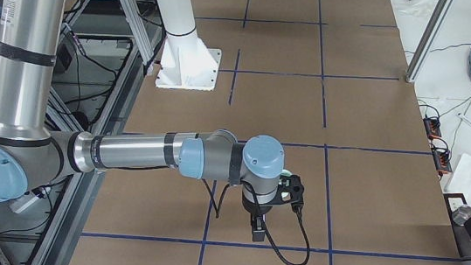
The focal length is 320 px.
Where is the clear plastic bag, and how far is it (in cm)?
(412, 2), 194.9 cm
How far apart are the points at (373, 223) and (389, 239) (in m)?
0.07
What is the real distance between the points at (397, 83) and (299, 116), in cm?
49.0
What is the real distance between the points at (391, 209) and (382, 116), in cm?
41.9
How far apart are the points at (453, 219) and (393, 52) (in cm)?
85.8
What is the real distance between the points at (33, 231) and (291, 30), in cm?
178.5
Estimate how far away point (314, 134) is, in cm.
127.2
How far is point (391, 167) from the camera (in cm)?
118.6
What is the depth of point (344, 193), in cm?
112.4
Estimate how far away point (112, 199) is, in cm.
110.5
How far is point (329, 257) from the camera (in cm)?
99.7
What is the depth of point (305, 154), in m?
1.22
